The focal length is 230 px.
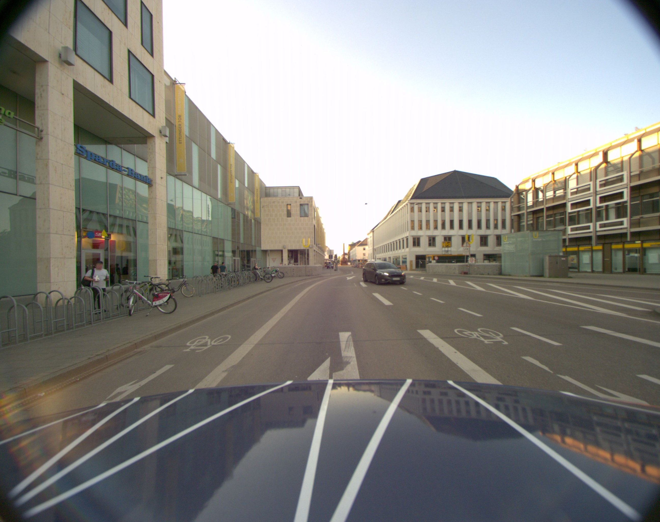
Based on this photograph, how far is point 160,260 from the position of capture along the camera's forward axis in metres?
14.0

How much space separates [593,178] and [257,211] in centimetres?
4242

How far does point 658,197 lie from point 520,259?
421 inches

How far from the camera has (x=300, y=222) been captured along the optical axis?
4357 centimetres

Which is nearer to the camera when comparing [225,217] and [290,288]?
[290,288]

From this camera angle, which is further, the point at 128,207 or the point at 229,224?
the point at 229,224

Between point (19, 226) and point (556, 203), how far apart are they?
4344 cm

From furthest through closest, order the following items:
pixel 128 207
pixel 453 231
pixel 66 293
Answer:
pixel 453 231, pixel 128 207, pixel 66 293

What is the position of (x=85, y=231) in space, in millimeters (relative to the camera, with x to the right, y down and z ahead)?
(-13697, -1781, 12927)

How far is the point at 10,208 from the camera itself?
32.5 feet

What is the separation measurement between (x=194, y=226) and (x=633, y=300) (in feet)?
95.2

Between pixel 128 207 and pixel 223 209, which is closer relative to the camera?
pixel 128 207

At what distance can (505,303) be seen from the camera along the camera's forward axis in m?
7.89

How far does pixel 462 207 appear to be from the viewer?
4659cm

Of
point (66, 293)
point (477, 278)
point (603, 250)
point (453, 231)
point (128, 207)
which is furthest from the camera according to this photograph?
point (453, 231)

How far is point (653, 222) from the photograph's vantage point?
19.8m

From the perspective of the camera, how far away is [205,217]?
24773mm

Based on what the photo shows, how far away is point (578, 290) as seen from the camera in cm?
1159

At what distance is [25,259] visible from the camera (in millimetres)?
10373

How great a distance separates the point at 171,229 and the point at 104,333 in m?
16.5

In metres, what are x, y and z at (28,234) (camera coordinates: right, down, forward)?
(-13.68, -1.31, 10.47)

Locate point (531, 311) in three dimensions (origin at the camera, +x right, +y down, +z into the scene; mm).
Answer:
(5790, 1385, 6691)

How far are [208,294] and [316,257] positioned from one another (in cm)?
3616
